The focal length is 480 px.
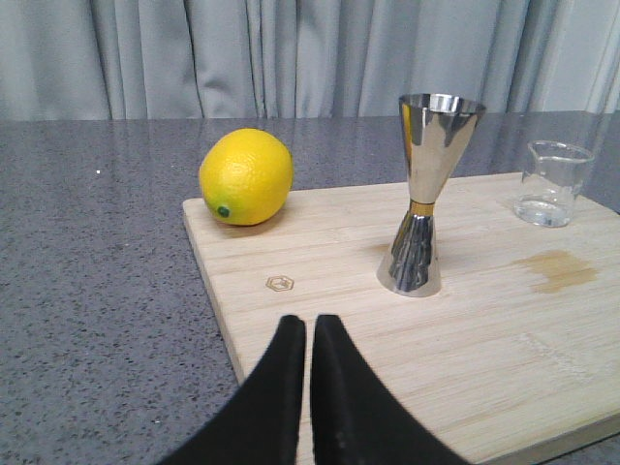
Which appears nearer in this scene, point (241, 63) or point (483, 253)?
point (483, 253)

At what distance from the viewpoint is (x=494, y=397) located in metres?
0.224

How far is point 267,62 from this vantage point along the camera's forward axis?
0.697m

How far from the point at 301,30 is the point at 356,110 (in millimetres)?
158

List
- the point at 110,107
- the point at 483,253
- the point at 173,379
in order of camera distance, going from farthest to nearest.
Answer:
the point at 110,107 → the point at 483,253 → the point at 173,379

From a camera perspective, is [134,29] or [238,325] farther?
[134,29]

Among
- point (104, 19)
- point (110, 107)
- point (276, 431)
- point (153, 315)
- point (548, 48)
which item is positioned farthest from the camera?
point (548, 48)

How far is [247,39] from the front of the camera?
0.677 meters

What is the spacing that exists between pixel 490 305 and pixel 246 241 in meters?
0.165

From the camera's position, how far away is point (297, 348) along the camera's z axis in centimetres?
9.5

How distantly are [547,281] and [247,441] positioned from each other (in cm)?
30.9

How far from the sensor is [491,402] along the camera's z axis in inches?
8.71

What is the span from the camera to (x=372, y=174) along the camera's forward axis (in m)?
0.538

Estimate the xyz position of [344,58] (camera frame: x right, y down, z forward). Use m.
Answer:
(0.053, -0.243, 0.754)

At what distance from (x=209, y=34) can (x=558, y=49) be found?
2.101 ft

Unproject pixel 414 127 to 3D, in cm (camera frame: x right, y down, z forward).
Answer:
(5.6, -4.7, 26.1)

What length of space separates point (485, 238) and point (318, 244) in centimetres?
13.5

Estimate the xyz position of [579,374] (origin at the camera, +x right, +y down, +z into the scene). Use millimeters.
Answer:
(135, 81, 243)

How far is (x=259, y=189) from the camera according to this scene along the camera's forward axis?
330 mm

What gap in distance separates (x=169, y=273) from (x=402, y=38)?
60.1 centimetres

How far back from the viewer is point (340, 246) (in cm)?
34.4

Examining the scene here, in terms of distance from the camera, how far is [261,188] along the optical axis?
33.1 centimetres

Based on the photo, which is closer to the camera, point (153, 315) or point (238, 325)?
point (238, 325)
